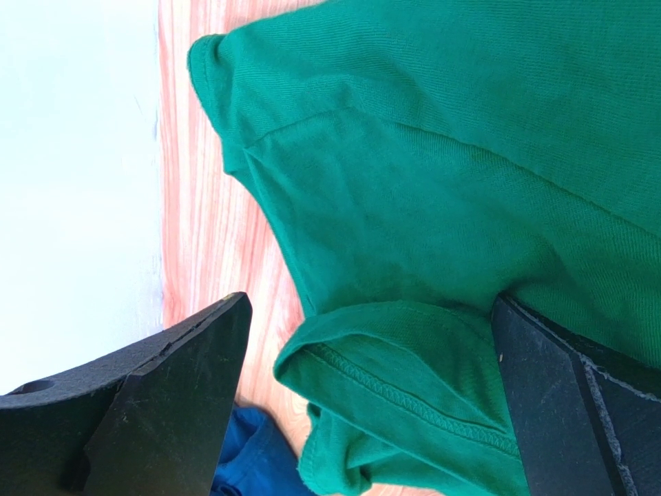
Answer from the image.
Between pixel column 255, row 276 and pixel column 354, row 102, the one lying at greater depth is pixel column 255, row 276.
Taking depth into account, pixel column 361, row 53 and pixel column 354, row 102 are 0.015m apart.
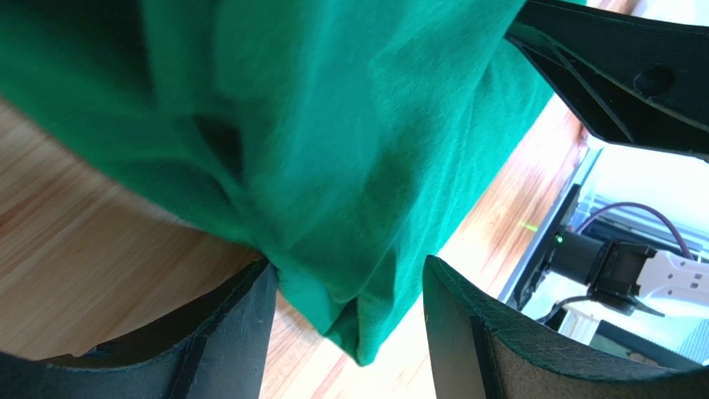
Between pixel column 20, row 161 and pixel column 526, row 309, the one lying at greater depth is pixel column 526, row 309.
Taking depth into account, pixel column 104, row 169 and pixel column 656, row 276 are 0.570m apart.
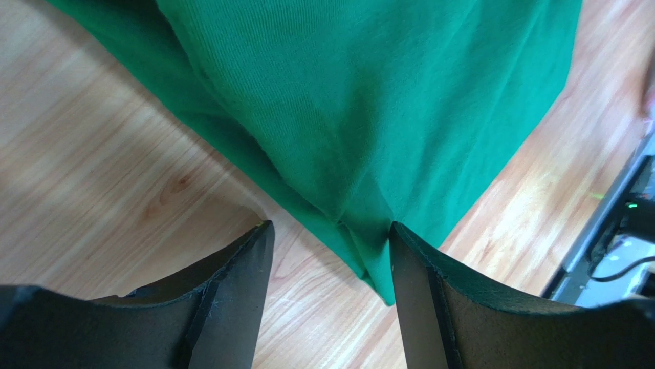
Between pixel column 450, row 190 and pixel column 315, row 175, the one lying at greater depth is pixel column 450, row 190.
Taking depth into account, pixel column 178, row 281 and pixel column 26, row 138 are 0.065m apart.
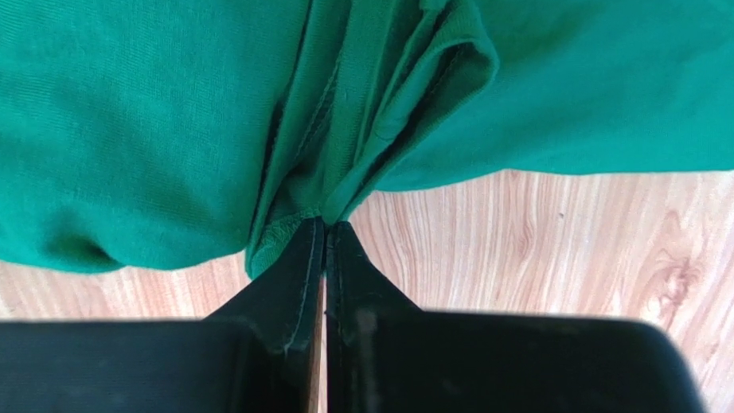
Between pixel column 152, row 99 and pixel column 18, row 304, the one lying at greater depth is pixel column 18, row 304.
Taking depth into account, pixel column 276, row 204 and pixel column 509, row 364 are 0.136m apart.
